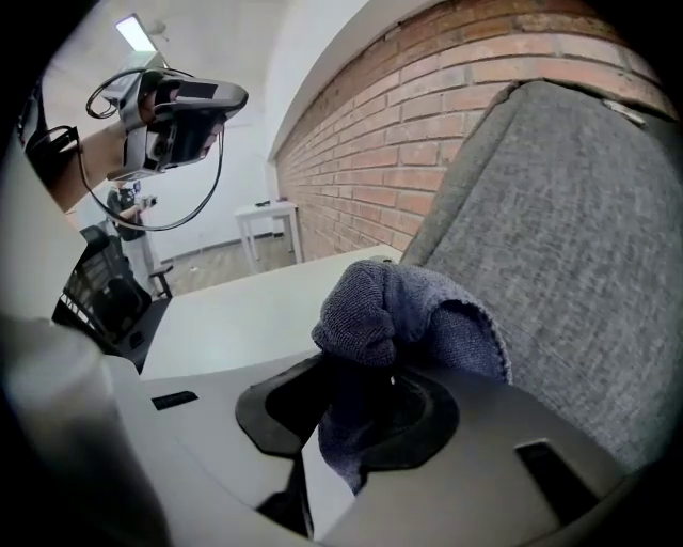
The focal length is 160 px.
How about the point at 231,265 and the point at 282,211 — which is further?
the point at 231,265

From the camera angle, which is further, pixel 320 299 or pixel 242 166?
pixel 242 166

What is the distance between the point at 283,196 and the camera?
2139 millimetres

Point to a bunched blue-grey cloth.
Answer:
(411, 321)

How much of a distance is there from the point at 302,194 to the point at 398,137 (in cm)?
107.2

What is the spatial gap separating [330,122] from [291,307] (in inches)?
33.19

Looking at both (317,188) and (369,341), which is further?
(317,188)

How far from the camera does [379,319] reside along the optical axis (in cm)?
9.3

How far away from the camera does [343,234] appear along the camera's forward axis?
76.7 cm

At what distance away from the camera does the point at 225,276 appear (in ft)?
6.023

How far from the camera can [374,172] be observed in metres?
0.469

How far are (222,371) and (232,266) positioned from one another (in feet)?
7.914

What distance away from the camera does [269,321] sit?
247 mm

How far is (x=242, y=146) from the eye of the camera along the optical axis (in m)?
2.045

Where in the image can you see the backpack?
(566,214)

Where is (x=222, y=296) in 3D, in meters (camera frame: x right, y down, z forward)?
(-0.261, 0.051, 0.282)

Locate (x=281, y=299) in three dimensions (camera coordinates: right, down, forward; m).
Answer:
(-0.126, 0.052, 0.287)

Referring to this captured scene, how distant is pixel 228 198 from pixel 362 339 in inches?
133.01

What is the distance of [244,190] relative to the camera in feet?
7.883
